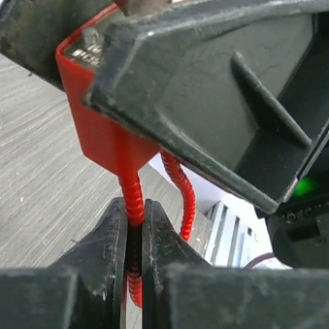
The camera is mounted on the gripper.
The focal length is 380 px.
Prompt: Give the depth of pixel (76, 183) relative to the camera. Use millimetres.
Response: 459 mm

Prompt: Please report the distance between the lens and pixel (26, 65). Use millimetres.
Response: 73 mm

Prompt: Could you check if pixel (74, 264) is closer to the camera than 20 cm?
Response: yep

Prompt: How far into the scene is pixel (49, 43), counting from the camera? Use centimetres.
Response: 7.4 cm

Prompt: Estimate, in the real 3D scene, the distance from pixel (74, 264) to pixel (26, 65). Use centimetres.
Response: 4.3 cm

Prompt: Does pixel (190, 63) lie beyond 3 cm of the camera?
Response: yep

